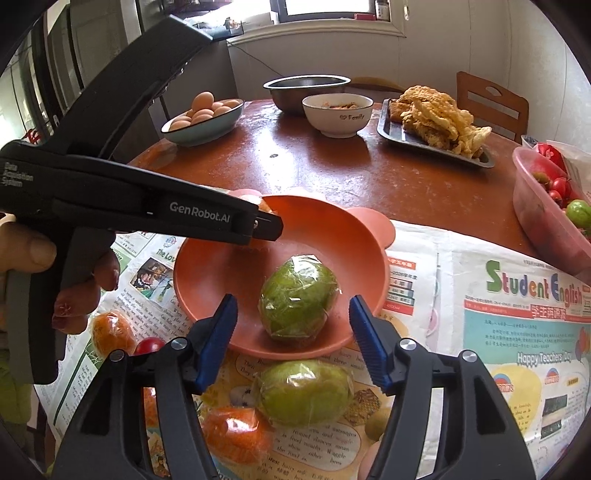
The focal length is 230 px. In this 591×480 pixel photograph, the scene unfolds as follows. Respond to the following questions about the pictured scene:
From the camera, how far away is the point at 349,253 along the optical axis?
0.168 meters

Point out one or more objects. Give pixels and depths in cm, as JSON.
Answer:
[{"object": "small red fruit", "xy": [147, 345], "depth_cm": 12.2}, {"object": "wrapped green fruit", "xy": [295, 302], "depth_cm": 11.8}, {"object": "bowl", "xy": [221, 266], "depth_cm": 18.2}]

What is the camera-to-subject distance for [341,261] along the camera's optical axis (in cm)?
17.0

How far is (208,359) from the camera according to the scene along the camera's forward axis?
73 millimetres

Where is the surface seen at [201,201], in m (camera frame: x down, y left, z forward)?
(-0.016, 0.033, 0.077)

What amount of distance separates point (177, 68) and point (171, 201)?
0.205ft

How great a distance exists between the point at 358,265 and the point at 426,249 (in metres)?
0.070

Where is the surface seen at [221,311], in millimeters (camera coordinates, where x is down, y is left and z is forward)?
(32, 33, 99)

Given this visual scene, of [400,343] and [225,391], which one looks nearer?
[400,343]

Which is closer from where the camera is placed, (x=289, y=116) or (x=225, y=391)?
(x=225, y=391)

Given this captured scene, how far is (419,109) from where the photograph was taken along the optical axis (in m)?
0.289

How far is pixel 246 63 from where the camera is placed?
920 mm

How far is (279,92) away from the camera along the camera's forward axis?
1.231ft

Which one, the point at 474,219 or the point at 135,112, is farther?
the point at 474,219

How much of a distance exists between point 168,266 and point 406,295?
208 mm

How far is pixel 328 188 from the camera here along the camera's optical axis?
0.807 ft

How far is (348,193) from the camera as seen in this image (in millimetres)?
237

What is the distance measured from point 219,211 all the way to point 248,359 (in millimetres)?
104
